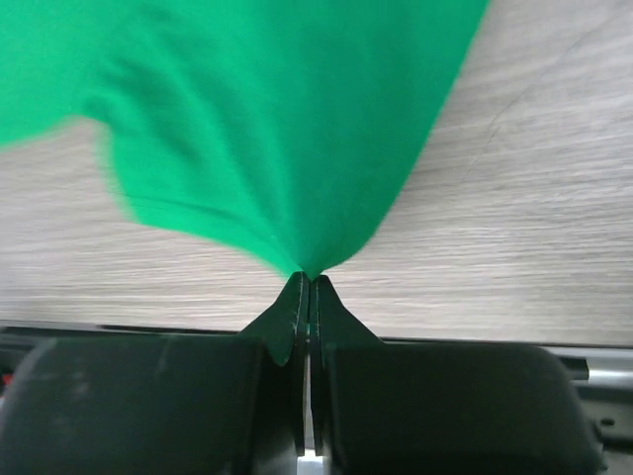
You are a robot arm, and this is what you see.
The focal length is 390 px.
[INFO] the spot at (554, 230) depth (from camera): 160 mm
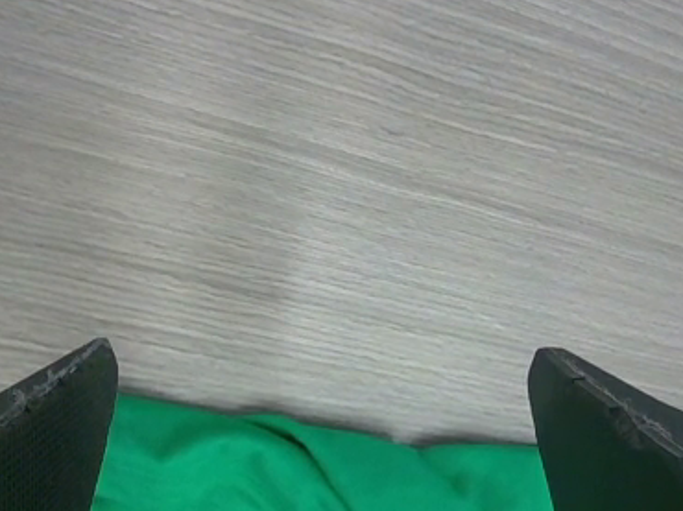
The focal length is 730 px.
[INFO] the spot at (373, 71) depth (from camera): 330 mm
